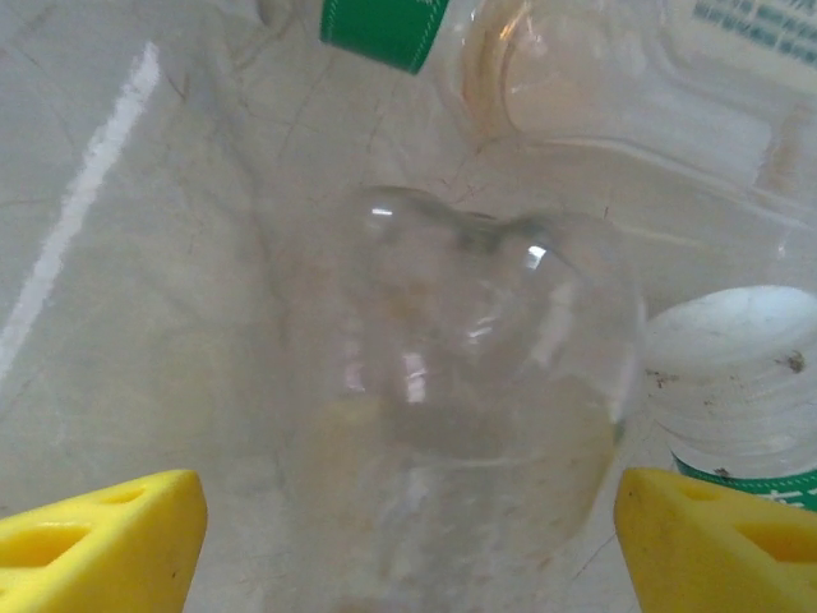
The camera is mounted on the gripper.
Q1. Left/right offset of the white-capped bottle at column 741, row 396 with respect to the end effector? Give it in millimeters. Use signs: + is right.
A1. 66

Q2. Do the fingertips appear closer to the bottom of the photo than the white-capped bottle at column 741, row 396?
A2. yes

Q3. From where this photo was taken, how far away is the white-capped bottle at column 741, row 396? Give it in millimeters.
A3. 99

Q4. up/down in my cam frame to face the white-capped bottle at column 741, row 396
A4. up

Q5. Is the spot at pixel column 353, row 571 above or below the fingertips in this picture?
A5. below

